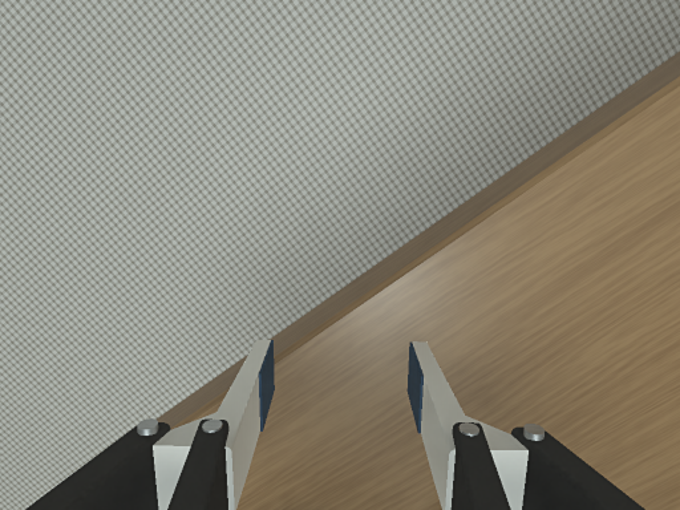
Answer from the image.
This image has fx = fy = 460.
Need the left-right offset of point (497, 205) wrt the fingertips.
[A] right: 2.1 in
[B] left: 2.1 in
[A] right: 2.1 in
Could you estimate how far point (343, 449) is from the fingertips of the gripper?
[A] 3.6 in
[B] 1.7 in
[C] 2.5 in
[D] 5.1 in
[B] 1.7 in
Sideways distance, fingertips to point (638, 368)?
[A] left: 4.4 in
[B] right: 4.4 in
[B] right: 4.4 in
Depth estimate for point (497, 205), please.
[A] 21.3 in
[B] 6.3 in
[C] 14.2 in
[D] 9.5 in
[B] 6.3 in
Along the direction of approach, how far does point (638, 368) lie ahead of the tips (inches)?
0.3 in
